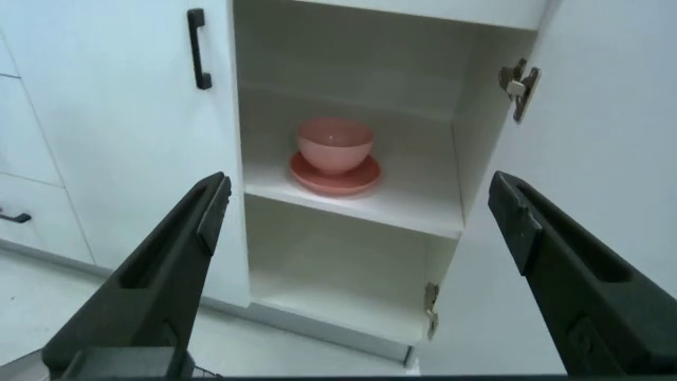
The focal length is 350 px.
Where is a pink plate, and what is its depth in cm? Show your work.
Location: (344, 184)
Edge pixels: (292, 172), (378, 176)
Apparent span = √((378 − 292)² + (176 − 172)²) = 86 px
True span ≈ 15.5 cm
Depth = focal length × true span / apparent span = 350 × 15.5 / 86 = 63.1 cm
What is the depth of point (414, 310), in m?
0.76
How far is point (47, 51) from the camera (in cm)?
53.4
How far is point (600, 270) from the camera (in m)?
0.08
